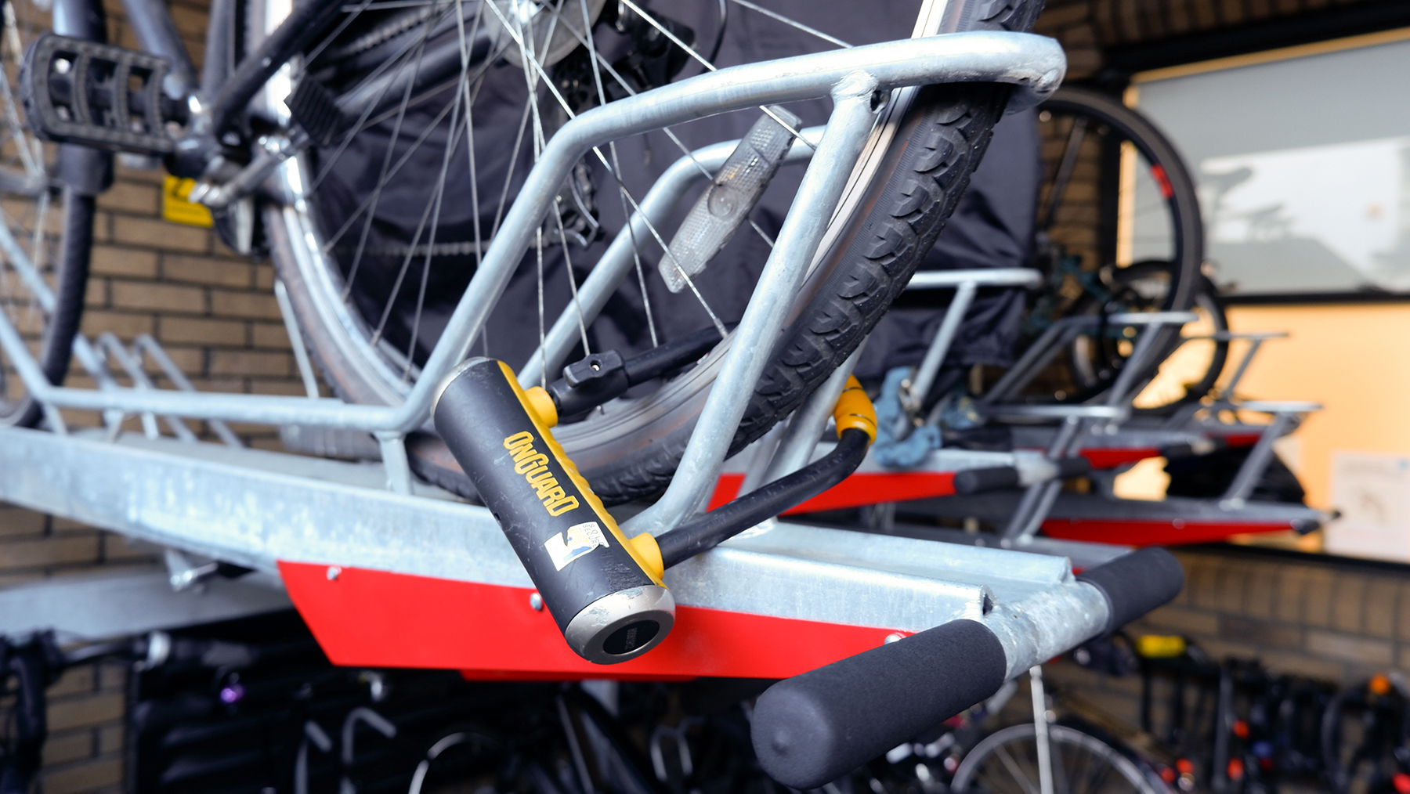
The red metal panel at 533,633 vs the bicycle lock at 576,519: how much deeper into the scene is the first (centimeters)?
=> 13.3 centimetres
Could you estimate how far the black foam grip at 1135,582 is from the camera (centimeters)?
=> 55.9 centimetres
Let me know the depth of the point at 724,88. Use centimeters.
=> 51.0 centimetres
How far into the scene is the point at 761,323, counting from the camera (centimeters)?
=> 51.6 centimetres
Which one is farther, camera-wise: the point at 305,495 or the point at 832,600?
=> The point at 305,495
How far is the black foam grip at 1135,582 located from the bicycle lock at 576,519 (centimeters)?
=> 28.5 centimetres
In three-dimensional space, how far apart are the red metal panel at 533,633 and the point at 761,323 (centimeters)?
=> 25.2 centimetres
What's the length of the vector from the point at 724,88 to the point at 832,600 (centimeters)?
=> 24.7 centimetres
